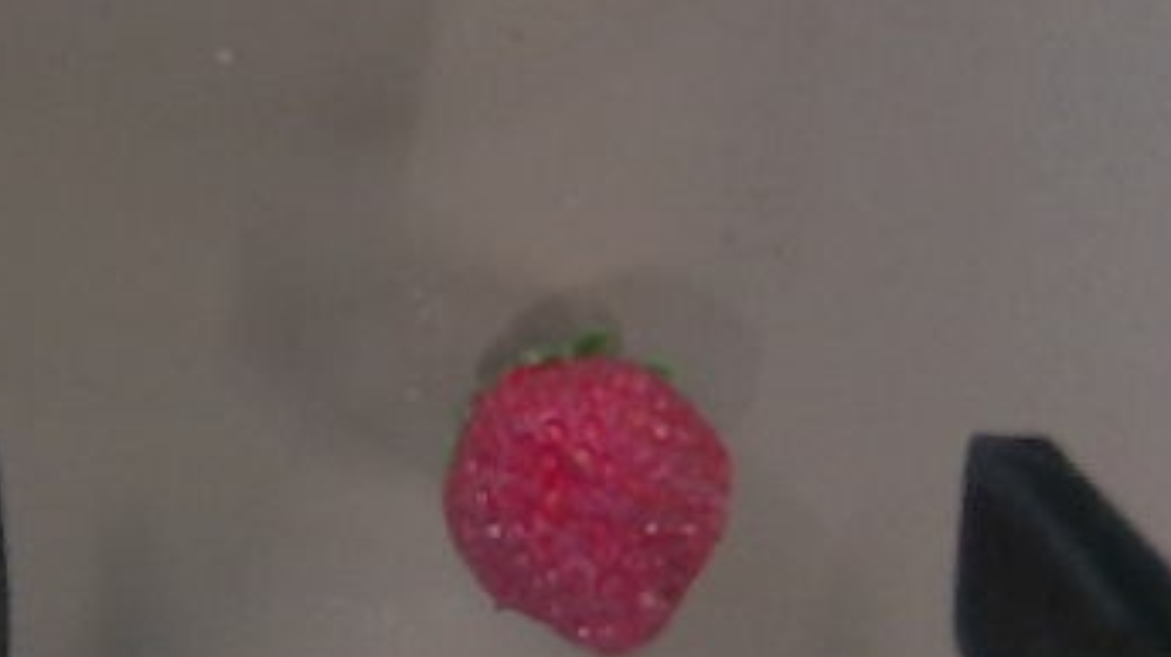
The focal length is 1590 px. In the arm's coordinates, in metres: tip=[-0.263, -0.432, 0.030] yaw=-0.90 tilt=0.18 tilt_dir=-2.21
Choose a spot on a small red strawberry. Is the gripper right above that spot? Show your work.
Small red strawberry: at (590, 502)
Going straight down, the gripper lands at: (451, 331)
Error right in the picture ≈ 0.014 m
Error up in the picture ≈ -0.007 m
Picture right, in the arm's axes = (cos(yaw), sin(yaw)) = (cos(-0.90), sin(-0.90)) = (0.622, -0.783)
Picture up, in the arm's axes = (-sin(yaw), cos(yaw)) = (0.783, 0.622)
Move = error right · picture right + error up · picture up = 0.014 · (0.622, -0.783) + (-0.007) · (0.783, 0.622) = (0.003, -0.015) m
Goal = tip + move = (-0.263, -0.432) + (0.003, -0.015) = (-0.260, -0.447) m
Distance to move = √(0.003² + (-0.015)²) = 0.015 m
Lined up (within 0.02 m)? 0.015 < 0.02, so yes
